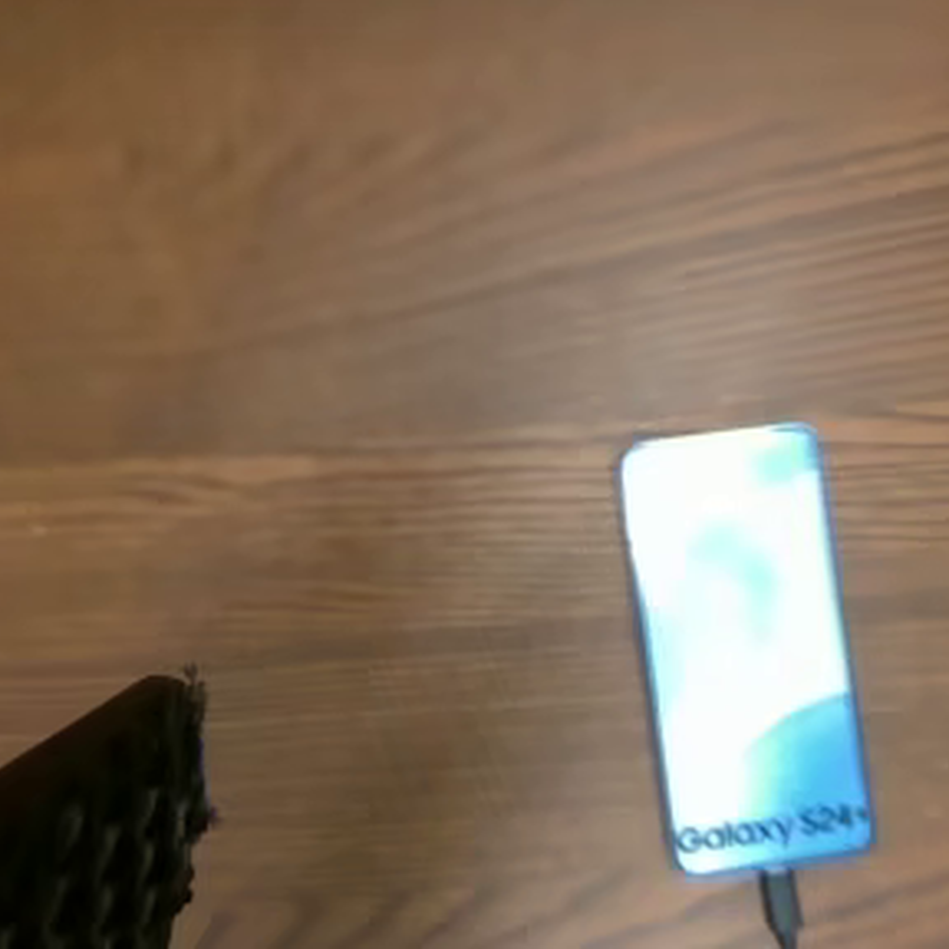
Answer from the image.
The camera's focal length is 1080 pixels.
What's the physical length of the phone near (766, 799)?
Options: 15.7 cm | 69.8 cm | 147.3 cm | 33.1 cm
15.7 cm
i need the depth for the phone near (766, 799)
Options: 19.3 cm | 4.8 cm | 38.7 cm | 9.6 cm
38.7 cm
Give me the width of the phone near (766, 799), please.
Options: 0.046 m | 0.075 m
0.075 m
